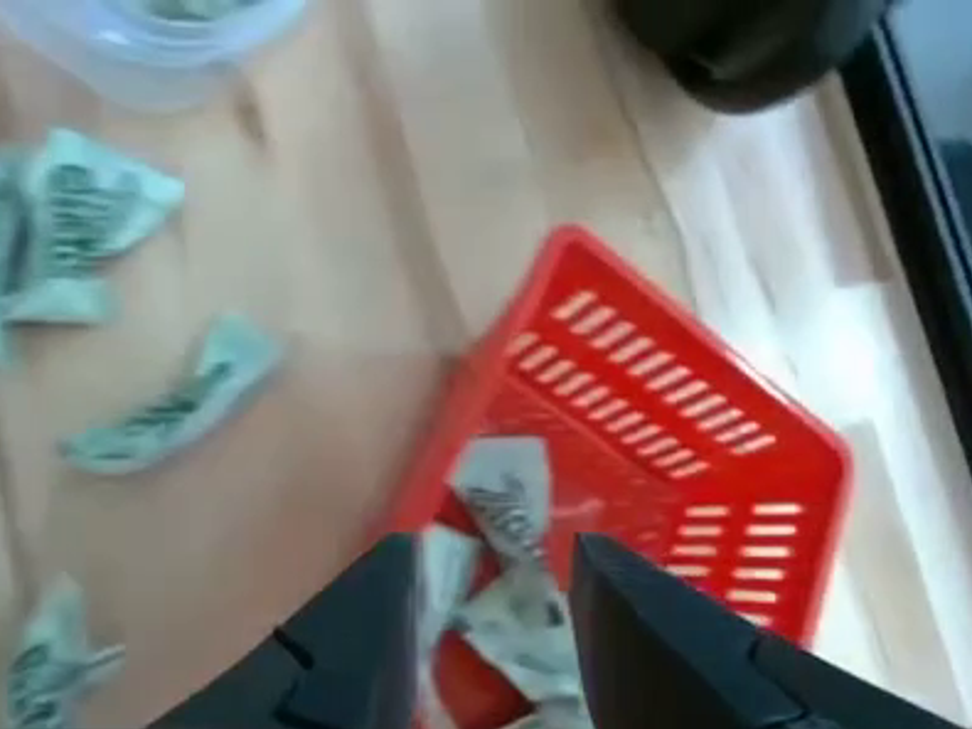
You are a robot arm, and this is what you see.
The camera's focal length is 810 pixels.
Looking at this frame, should the TCP go left to align with the pale green-and-white wrapper at 99,195? yes
Advance the TCP 32 cm along its approach direction: would it remain short of the red basket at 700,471? no
How far is the red basket displaced sideways from the gripper fingers? Use a full sentence. The sideways correction needed to align the end effector with the red basket is 7.2 cm to the right.
